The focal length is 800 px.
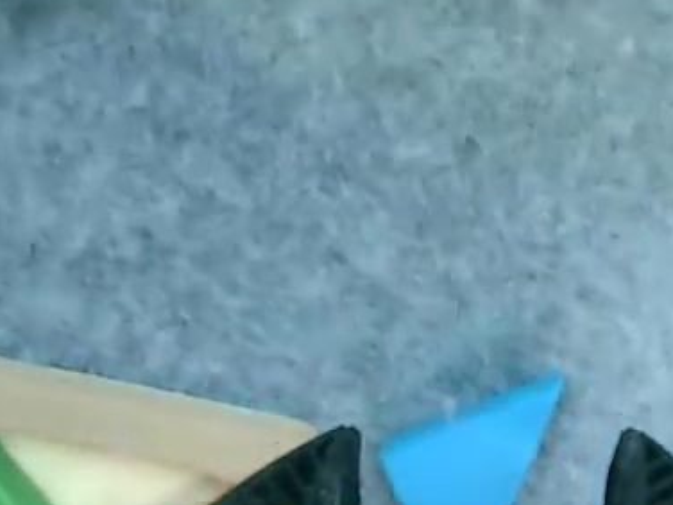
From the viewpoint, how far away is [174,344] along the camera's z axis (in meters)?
0.146

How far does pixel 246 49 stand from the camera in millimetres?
137

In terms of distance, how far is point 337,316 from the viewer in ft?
0.462

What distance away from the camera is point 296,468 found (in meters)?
0.110

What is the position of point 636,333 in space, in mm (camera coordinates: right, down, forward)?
(51, 14, 132)

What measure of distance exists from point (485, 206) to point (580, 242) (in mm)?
17

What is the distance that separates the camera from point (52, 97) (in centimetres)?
14.4

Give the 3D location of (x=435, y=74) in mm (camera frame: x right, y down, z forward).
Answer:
(16, -29, 133)

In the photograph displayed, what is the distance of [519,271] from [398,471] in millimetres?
40

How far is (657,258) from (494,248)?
0.089ft

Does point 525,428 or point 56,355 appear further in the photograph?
point 56,355

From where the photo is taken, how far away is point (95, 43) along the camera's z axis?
0.463 ft

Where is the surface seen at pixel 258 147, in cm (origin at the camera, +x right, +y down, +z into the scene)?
(-1.3, -1.8, 13.9)

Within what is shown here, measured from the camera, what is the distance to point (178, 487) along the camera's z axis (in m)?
0.148

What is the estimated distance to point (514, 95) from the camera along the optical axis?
0.429ft

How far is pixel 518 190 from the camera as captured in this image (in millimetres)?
133

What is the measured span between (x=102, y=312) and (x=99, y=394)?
0.050 ft

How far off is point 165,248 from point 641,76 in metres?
0.085

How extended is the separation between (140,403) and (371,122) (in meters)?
0.061
